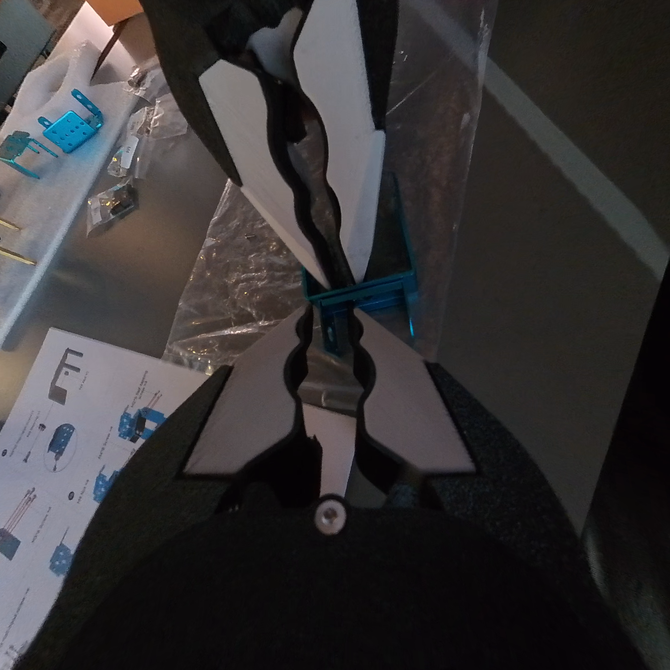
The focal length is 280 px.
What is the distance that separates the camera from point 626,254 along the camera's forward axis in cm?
12.5

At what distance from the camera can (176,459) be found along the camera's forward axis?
0.065 m

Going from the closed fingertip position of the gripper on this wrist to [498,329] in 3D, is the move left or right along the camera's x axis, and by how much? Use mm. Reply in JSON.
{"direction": "right", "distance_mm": 77}

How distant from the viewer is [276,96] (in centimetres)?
11.2

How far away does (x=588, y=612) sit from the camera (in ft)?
0.144

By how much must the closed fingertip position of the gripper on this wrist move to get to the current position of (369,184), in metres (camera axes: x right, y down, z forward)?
(0.014, -0.047, -0.038)

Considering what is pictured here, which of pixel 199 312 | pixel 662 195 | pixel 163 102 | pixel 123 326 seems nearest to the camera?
pixel 662 195

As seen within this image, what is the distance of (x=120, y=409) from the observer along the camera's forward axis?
0.642 feet

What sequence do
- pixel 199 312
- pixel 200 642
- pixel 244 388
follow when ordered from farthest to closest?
pixel 199 312, pixel 244 388, pixel 200 642

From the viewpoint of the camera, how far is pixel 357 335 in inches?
4.86

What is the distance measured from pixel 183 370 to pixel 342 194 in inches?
5.92

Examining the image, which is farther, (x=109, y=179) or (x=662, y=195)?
(x=109, y=179)

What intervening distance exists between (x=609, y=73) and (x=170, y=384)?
31.0cm

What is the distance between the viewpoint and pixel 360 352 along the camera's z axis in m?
0.105

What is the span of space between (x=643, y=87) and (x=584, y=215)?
0.076 metres

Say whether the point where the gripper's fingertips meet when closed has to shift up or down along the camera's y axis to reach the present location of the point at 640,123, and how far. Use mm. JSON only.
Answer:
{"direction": "up", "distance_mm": 89}

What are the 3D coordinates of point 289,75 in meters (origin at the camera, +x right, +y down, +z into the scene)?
(-0.021, -0.116, 0.126)

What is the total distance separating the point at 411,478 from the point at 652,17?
0.869 ft

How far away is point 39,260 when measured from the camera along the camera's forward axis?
0.897 ft

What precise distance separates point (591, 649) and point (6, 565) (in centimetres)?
31.2

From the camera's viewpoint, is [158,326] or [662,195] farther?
[158,326]

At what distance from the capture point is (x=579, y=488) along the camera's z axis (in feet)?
0.359

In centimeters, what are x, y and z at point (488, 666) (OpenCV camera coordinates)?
(2.0, 4.3, 3.7)

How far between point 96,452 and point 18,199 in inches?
13.18

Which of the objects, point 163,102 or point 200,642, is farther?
point 163,102

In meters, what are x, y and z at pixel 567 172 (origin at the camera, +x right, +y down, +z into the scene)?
(0.118, -0.082, 0.142)

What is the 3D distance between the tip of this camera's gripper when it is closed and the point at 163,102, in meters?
0.297
